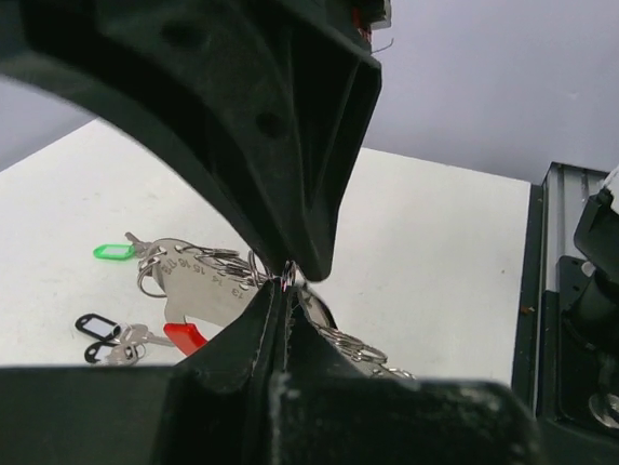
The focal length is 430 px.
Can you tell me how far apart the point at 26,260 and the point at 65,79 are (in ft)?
1.51

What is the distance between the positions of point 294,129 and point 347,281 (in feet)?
1.14

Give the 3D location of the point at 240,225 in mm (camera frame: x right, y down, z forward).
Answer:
(-23, -2, 140)

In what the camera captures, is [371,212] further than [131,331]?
Yes

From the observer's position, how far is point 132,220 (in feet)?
1.70

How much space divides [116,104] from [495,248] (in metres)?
0.46

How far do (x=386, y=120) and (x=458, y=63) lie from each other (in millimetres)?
131

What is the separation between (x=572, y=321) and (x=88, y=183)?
0.60 meters

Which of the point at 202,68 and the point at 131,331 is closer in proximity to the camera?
the point at 202,68

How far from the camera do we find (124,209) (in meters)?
0.54

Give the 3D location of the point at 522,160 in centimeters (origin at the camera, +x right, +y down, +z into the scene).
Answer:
(30.9, -10.4, 62.5)

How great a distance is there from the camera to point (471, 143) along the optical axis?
639 mm

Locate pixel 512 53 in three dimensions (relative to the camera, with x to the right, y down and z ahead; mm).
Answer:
(259, -228, 552)

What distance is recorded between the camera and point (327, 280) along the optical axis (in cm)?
44.1

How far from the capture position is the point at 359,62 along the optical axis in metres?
0.13

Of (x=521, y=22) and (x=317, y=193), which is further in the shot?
(x=521, y=22)

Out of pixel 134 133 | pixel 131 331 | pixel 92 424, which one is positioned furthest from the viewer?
pixel 131 331

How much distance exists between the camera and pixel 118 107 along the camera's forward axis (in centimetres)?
10.1

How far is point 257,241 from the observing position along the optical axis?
0.14 metres

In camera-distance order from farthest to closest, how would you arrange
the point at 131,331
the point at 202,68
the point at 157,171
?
the point at 157,171 → the point at 131,331 → the point at 202,68

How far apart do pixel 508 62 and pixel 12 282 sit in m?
0.65

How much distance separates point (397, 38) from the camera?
23.39 inches

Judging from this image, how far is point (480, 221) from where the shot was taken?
0.52m
